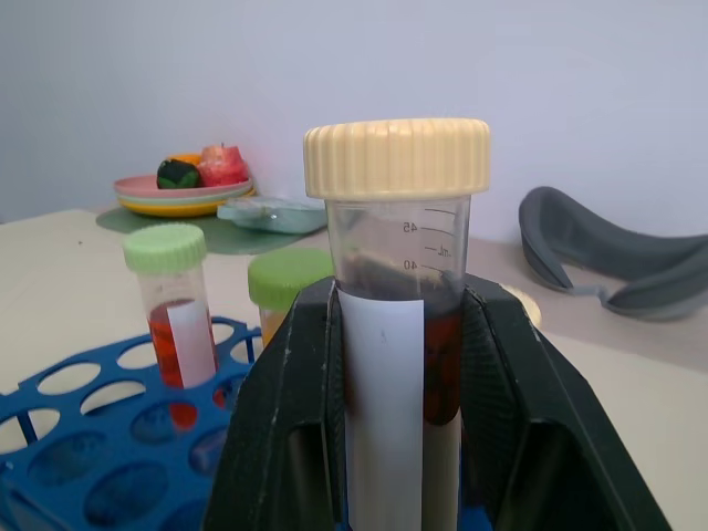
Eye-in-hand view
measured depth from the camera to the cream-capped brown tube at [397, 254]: 7 centimeters
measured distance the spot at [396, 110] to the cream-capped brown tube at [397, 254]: 53 centimeters
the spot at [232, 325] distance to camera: 25 centimeters
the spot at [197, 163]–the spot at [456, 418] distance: 74 centimeters
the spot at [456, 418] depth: 8 centimeters
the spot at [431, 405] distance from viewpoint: 8 centimeters
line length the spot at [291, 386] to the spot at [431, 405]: 3 centimeters
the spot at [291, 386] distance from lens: 6 centimeters
